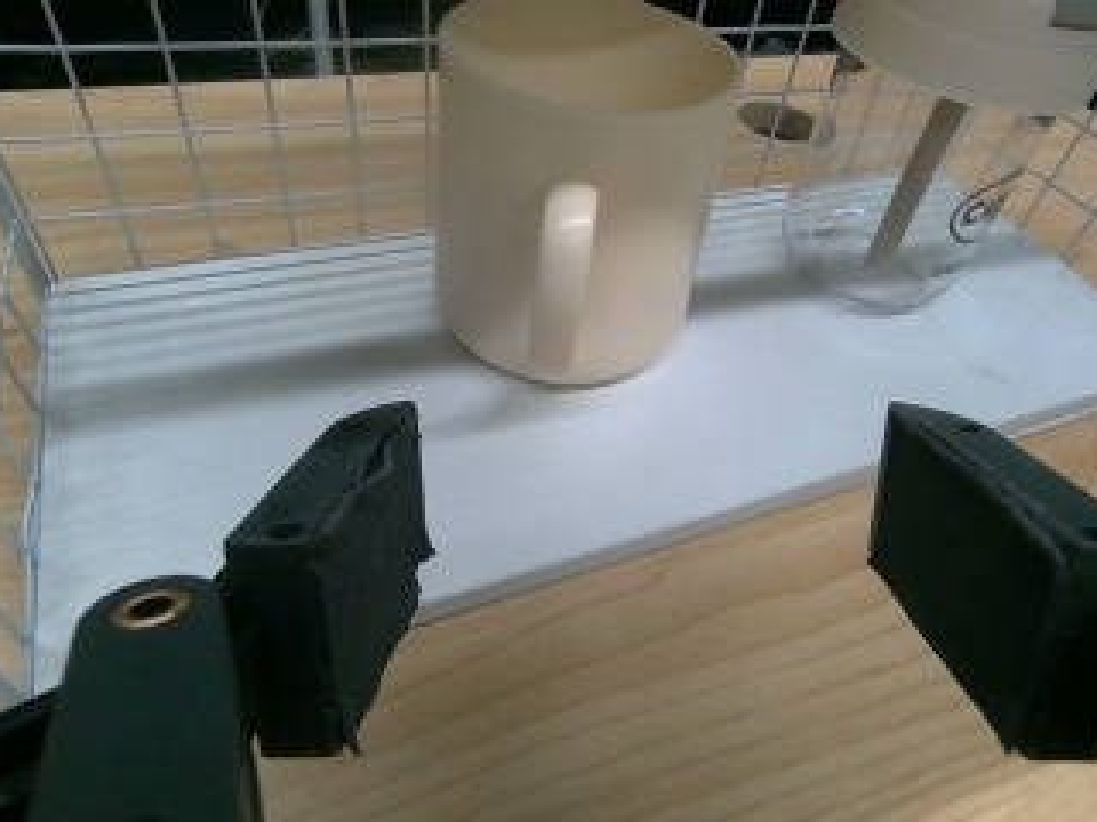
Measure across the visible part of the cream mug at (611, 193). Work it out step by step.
Real size: about 7.5 cm
Edges: (437, 193), (711, 193)
Size in the image = 711 - 437 = 274 px
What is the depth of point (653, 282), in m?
0.212
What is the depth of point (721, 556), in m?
0.221
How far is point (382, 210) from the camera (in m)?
0.314
